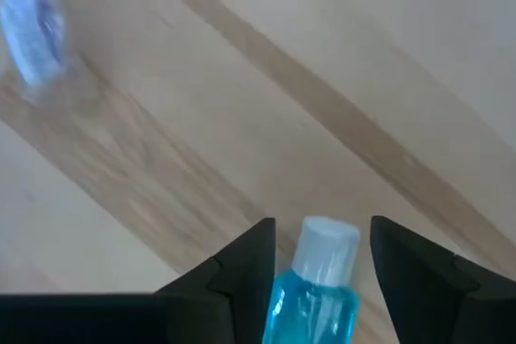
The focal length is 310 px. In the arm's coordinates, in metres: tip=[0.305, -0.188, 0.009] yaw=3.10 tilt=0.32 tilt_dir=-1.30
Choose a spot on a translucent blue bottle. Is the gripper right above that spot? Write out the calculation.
Translucent blue bottle: at (313, 299)
Going straight down, the gripper lands at: (327, 218)
Error right in the picture ~ -0.005 m
Error up in the picture ~ -0.031 m
Picture right, in the arm's axes = (cos(yaw), sin(yaw)) = (cos(3.10), sin(3.10)) = (-0.999, 0.042)
Picture up, in the arm's axes = (-sin(yaw), cos(yaw)) = (-0.042, -0.999)
Move = error right * picture right + error up * picture up = -0.005 * (-0.999, 0.042) + (-0.031) * (-0.042, -0.999) = (0.006, 0.031) m
Target = tip + move = (0.305, -0.188) + (0.006, 0.031) = (0.311, -0.157) m
Distance to move = sqrt(0.006**2 + 0.031**2) = 0.032 m
Lined up (within 0.02 m)? 0.032 >= 0.02, so no
